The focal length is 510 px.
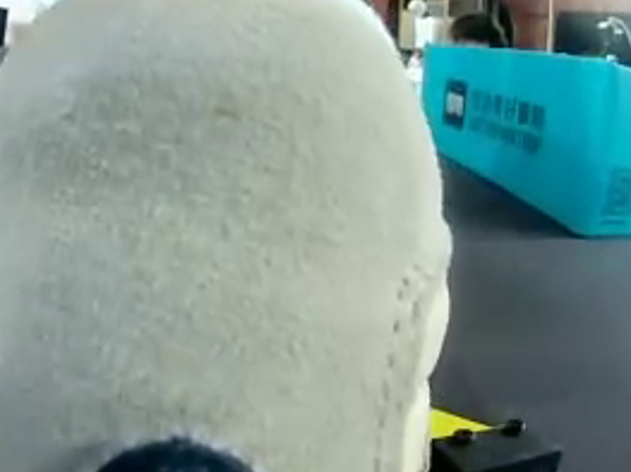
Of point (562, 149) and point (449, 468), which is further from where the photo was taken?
point (562, 149)

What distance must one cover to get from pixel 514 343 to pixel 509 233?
16.6 cm

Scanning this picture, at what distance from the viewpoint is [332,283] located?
0.050 meters

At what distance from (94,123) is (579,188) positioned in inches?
16.41

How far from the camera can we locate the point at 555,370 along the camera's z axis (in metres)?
0.206

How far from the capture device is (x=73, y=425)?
43mm

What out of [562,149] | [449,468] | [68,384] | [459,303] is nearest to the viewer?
[68,384]

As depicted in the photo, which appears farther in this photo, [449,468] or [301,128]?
[449,468]

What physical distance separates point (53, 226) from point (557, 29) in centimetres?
656.7

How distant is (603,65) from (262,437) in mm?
406

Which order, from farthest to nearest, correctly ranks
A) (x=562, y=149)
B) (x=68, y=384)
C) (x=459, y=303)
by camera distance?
(x=562, y=149)
(x=459, y=303)
(x=68, y=384)

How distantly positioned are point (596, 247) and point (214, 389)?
0.392 metres

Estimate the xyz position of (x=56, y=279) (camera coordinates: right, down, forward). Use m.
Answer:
(-0.025, 0.004, 0.044)

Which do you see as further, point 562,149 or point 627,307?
point 562,149

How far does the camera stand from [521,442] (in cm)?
8.3

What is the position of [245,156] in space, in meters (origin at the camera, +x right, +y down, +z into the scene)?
(-0.007, -0.008, 0.047)

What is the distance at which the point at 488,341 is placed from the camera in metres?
0.226

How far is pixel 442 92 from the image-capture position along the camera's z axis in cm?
61.2

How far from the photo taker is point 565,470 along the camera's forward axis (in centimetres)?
14.7

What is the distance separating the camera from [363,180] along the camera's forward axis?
5.2cm

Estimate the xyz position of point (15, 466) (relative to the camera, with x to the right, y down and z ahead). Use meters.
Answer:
(-0.031, 0.026, 0.043)

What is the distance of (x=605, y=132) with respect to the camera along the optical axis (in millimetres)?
352
